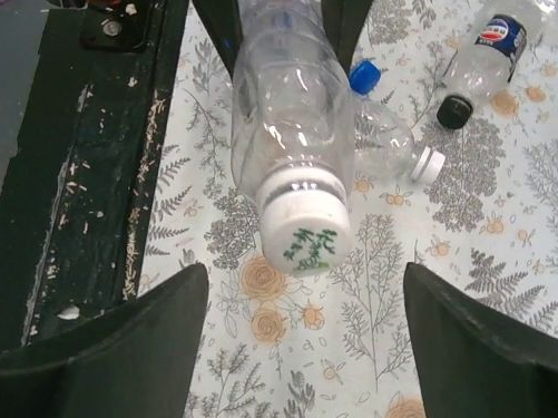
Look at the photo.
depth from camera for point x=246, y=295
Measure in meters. 0.380 meters
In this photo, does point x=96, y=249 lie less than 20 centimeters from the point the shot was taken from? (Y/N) N
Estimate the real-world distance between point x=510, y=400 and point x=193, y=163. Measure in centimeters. 38.9 centimeters
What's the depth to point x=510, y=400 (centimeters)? 6.9 centimeters
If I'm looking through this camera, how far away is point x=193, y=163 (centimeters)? 43.0 centimeters
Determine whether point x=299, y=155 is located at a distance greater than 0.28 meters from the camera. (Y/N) N
